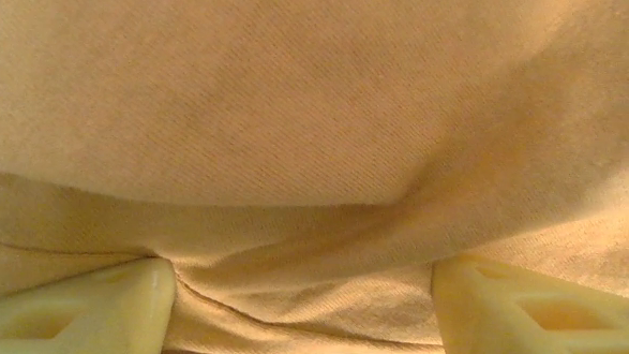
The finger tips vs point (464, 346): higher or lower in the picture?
higher

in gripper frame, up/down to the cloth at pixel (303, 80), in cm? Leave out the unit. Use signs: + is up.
4.8

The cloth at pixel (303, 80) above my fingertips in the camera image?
yes

